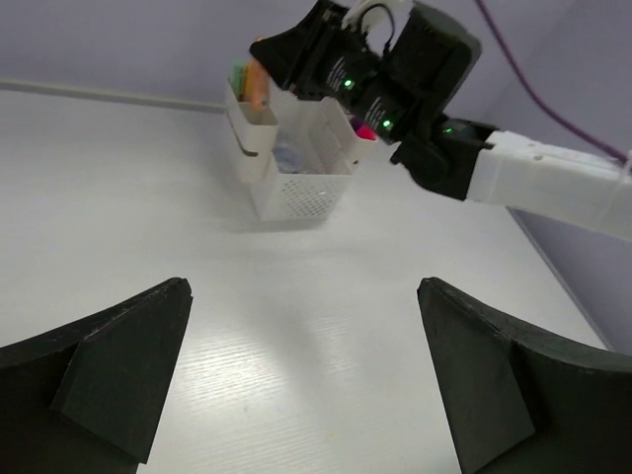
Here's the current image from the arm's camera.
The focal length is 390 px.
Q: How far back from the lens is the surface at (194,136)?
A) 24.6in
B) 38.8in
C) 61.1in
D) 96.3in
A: A) 24.6in
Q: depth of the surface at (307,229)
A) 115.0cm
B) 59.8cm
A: B) 59.8cm
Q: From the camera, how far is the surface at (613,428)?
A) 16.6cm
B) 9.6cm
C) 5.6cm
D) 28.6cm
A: C) 5.6cm
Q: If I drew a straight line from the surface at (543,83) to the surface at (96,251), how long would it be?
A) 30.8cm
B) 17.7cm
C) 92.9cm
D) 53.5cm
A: C) 92.9cm
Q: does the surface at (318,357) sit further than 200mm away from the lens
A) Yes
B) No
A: A) Yes
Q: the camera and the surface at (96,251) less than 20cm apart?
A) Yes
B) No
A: B) No
